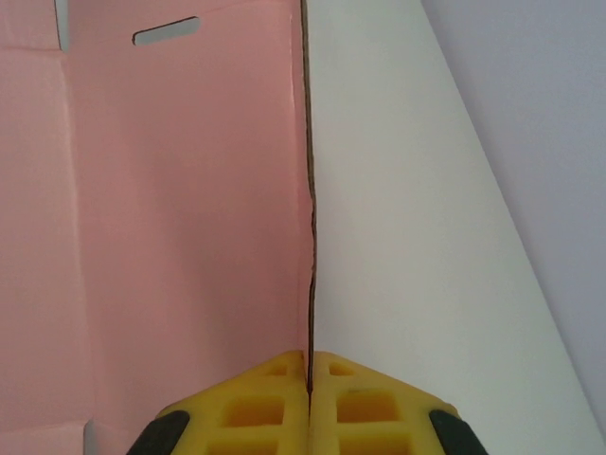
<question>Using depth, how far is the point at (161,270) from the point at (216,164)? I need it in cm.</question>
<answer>5.2 centimeters</answer>
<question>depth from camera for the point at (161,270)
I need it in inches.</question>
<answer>6.3 inches</answer>
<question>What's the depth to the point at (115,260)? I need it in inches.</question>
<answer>6.3 inches</answer>
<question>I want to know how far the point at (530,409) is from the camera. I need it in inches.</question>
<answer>15.0 inches</answer>
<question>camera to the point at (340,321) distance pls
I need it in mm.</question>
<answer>263 millimeters</answer>
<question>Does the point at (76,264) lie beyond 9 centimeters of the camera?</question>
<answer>yes</answer>
